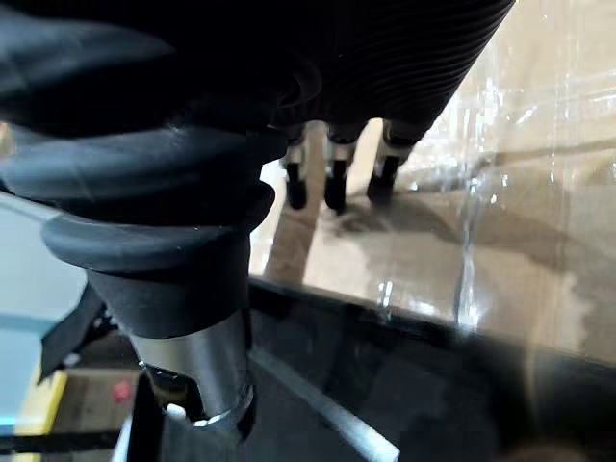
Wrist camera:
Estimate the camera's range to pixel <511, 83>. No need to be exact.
It's roughly 14 cm from the lens.
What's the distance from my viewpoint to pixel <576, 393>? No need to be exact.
Looks like 9 cm.
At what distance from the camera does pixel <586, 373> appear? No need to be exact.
Estimated at 9 cm.
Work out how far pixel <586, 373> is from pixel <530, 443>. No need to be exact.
Looks like 3 cm.
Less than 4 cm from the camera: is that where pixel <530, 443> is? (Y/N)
N
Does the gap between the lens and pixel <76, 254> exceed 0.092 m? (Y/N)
N
